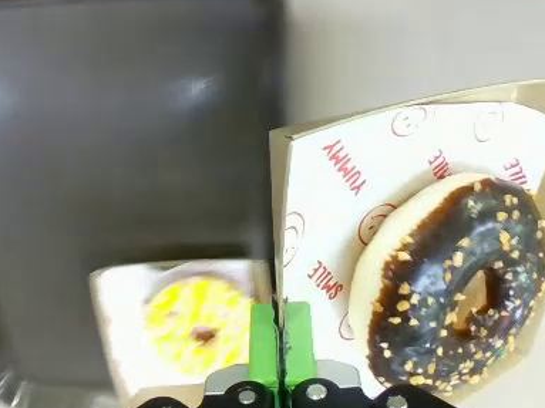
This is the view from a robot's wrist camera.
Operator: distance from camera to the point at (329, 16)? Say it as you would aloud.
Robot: thirty-six centimetres
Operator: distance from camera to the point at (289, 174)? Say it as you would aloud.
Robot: fourteen centimetres
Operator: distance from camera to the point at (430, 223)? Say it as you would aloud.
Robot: fifteen centimetres
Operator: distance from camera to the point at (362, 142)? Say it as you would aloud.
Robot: fourteen centimetres
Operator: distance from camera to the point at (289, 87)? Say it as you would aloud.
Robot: thirty-seven centimetres
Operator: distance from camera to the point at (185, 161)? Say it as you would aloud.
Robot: thirty-eight centimetres
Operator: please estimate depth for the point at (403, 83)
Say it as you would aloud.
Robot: thirty-eight centimetres
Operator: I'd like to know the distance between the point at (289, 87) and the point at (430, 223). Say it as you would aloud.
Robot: twenty-four centimetres
